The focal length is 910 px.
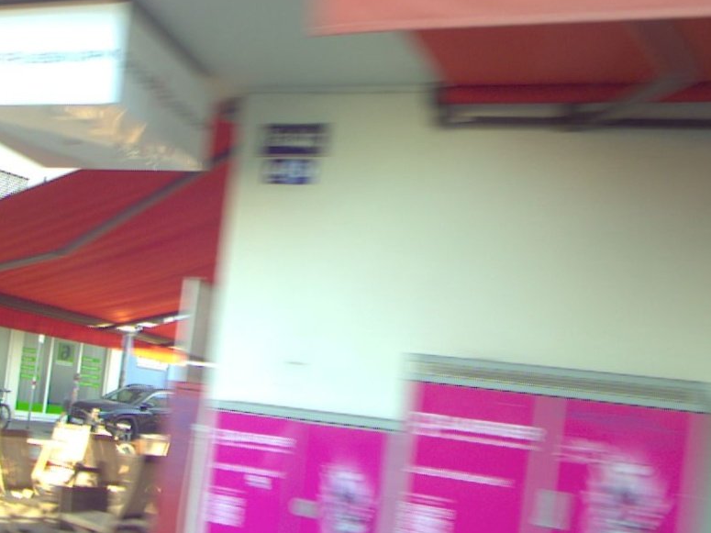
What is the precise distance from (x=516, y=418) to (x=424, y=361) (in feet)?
1.71

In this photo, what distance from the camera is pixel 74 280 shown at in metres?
8.56

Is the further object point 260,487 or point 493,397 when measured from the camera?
point 260,487

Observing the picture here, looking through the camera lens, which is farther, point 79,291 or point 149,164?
point 79,291

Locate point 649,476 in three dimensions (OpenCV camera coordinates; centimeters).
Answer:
(136, 96, 446)

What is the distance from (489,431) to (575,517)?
56 cm

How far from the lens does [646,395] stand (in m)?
4.50

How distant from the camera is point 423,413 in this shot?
4732 millimetres

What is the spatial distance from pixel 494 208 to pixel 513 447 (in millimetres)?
1392

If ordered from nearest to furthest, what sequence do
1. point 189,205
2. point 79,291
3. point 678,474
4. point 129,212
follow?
point 678,474 < point 129,212 < point 189,205 < point 79,291

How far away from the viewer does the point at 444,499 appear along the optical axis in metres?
4.63

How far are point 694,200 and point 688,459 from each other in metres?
1.39

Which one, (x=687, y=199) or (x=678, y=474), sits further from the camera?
(x=687, y=199)

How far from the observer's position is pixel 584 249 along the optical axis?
17.1ft

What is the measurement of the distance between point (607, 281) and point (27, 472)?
4.99m

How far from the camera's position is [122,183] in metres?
6.69

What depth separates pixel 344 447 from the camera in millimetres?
4922

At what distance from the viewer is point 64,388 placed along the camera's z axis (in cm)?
2626

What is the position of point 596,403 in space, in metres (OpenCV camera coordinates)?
(1.13, 0.64, 4.56)

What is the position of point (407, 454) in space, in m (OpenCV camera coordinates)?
(0.26, 0.93, 4.71)

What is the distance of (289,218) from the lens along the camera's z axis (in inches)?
222

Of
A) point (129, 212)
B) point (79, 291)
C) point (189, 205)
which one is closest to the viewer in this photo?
point (129, 212)

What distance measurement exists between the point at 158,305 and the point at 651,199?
621 cm
